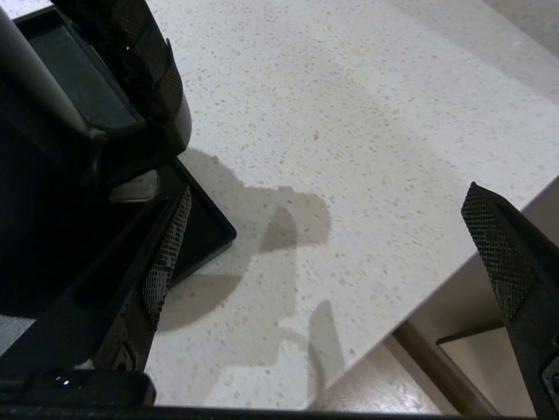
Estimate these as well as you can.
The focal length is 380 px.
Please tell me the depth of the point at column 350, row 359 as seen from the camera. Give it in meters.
Approximately 0.218 meters.
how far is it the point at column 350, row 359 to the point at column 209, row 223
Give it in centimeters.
Approximately 11.8 centimeters.
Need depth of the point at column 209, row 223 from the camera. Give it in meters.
Approximately 0.239 meters.
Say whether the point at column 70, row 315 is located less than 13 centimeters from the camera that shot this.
Yes.
